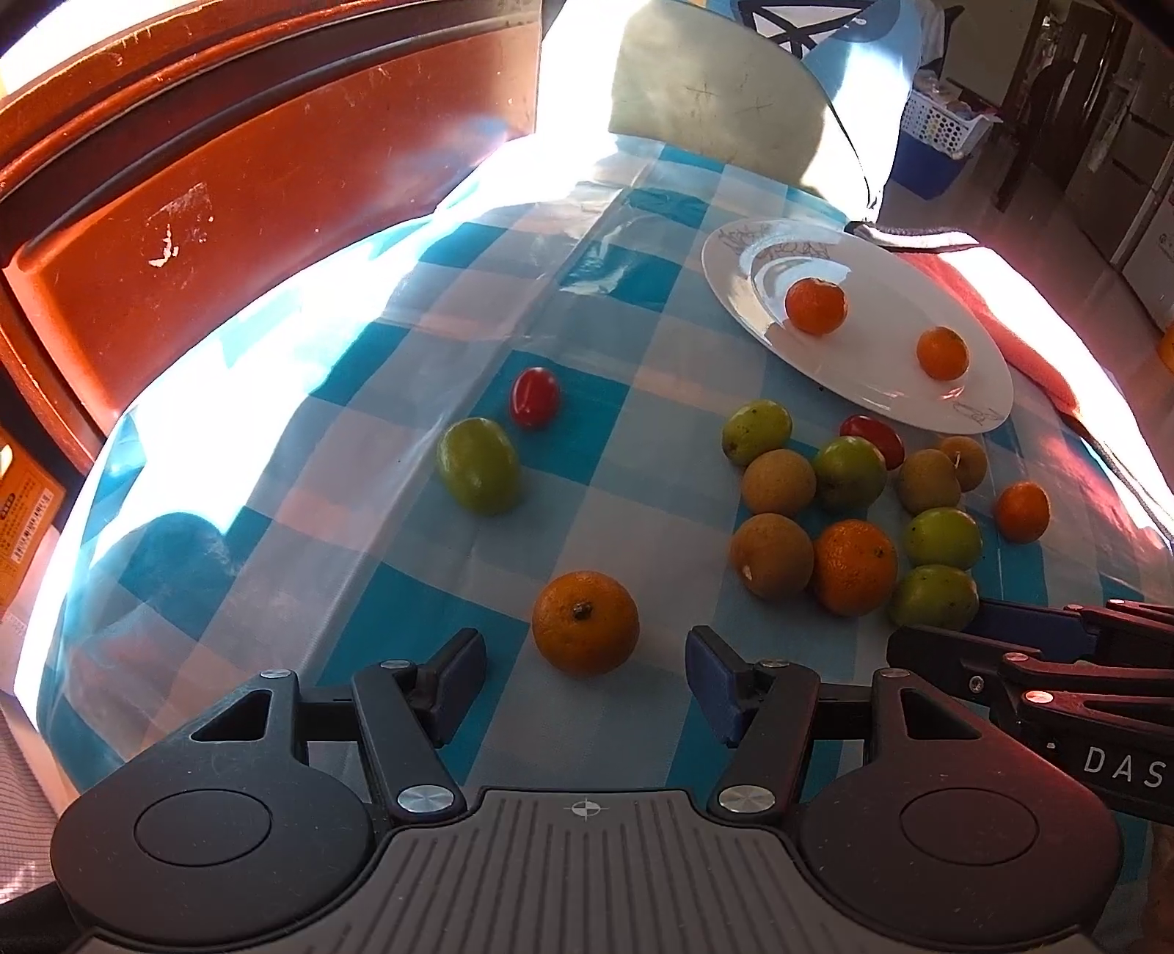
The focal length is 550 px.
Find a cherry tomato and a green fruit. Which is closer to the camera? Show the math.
Cherry tomato: pixel (536, 395), depth ≈ 20.8 cm
Green fruit: pixel (478, 468), depth ≈ 17.9 cm
Depths: 17.9 < 20.8
Answer: green fruit
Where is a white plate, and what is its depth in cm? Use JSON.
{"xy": [752, 260], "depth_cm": 29.3}
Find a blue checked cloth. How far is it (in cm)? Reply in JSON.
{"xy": [263, 514], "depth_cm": 18.4}
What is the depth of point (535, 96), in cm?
38.6
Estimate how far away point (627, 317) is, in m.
0.259
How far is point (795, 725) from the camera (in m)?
0.078
